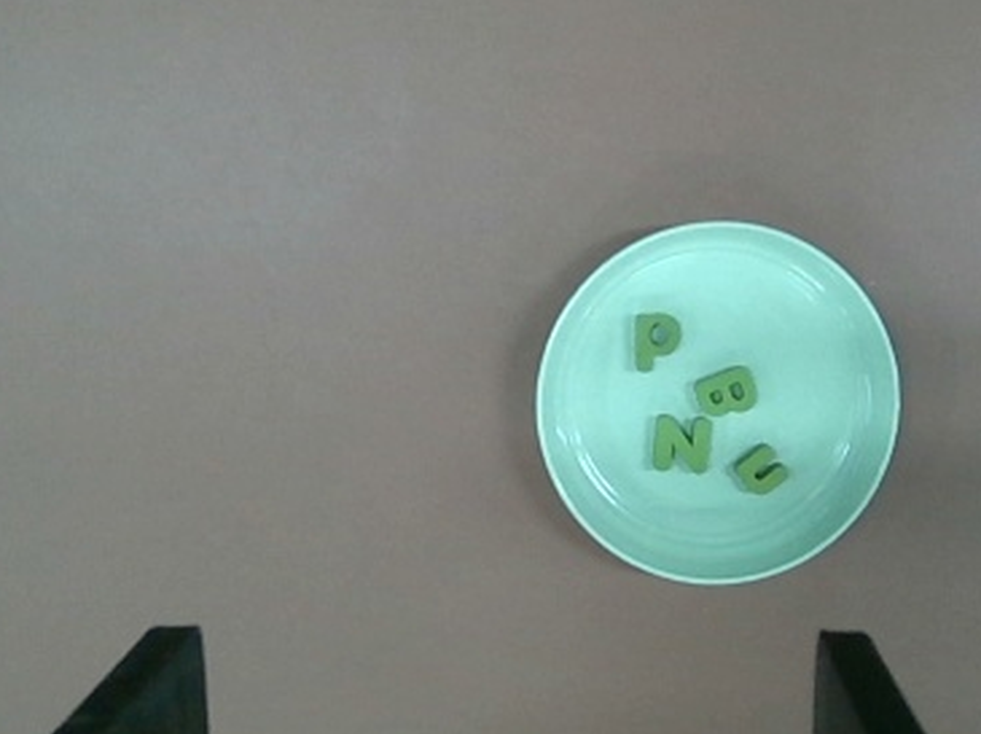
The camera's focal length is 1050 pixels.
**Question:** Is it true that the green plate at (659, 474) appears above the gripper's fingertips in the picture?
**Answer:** Yes.

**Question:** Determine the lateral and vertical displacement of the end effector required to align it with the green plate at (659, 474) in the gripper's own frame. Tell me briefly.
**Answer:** Move 0.057 m to the right and 0.077 m down.

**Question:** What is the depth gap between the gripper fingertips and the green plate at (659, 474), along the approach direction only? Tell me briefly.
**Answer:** Close to 0.425 m.

